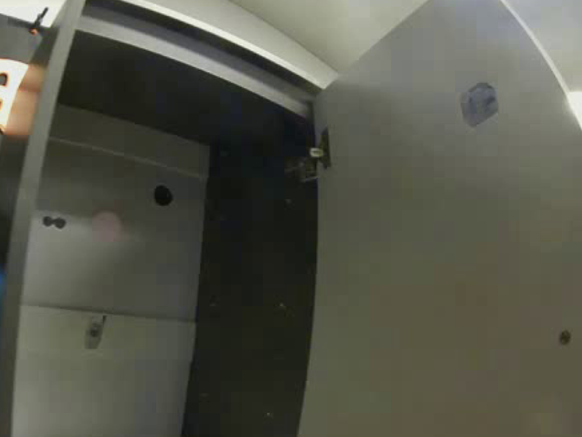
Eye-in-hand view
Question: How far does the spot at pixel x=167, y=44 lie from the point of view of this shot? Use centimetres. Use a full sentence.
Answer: Relative to the camera, the spot at pixel x=167, y=44 sits at a depth of 46.0 centimetres.

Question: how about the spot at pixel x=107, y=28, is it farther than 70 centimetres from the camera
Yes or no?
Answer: no

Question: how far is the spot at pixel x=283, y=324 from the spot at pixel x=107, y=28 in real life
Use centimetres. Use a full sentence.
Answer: Taking depth into account, the spot at pixel x=107, y=28 and the spot at pixel x=283, y=324 are 46.2 centimetres apart.

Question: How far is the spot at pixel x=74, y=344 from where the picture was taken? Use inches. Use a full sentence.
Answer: Relative to the camera, the spot at pixel x=74, y=344 sits at a depth of 21.0 inches.

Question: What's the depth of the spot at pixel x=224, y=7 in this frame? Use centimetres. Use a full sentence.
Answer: Seen from the camera, the spot at pixel x=224, y=7 lies at a depth of 154.2 centimetres.

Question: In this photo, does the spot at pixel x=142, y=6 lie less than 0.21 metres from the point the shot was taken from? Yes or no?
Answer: no

